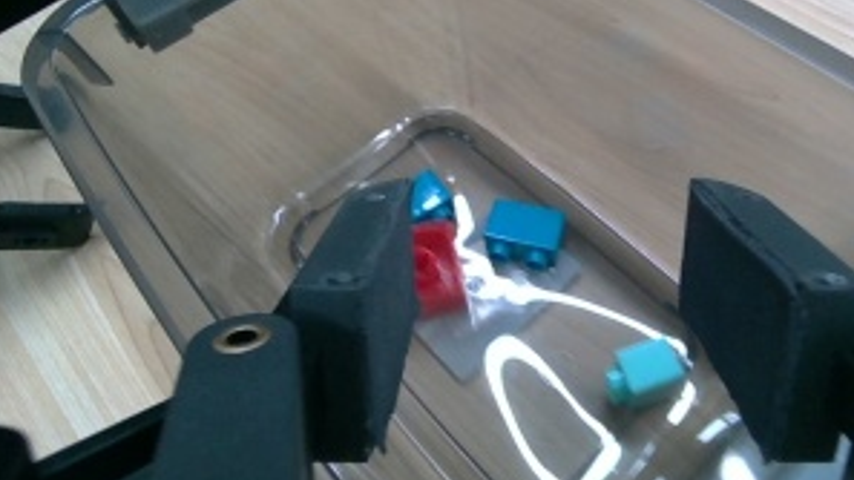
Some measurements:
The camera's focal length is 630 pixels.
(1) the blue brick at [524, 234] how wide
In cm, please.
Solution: roughly 2.3 cm
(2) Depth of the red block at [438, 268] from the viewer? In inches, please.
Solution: roughly 9.9 in
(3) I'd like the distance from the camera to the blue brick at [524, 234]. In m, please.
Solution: roughly 0.262 m
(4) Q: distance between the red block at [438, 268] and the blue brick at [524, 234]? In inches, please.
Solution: roughly 1.5 in
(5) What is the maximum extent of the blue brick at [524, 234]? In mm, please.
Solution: roughly 33 mm
